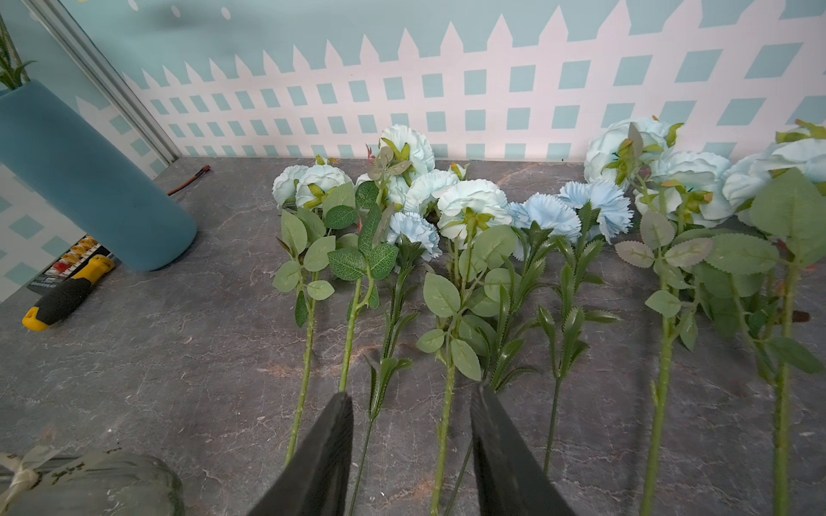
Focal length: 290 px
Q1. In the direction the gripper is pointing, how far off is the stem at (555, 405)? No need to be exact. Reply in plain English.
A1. Along the gripper's pointing direction, the stem at (555, 405) lies ahead of the fingertips by 9 centimeters.

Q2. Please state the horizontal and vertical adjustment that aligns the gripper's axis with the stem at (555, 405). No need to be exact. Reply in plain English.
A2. Aligning the claw with the stem at (555, 405) in the tool frame takes 11 centimeters right and 11 centimeters down.

